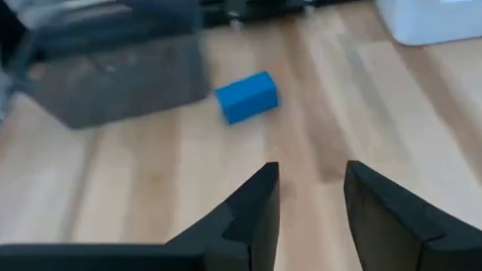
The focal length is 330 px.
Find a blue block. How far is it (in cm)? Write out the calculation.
Location: (248, 97)
Edges: (222, 107), (274, 87)
Size in the image = √((274 − 222)² + (107 − 87)²) = 56 px
True size ≈ 5.8 cm
Depth = focal length × true size ÷ size in the image = 330 × 5.8 ÷ 56 = 34.2 cm
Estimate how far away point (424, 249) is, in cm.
5.7
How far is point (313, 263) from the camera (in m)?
0.249
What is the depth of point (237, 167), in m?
0.315
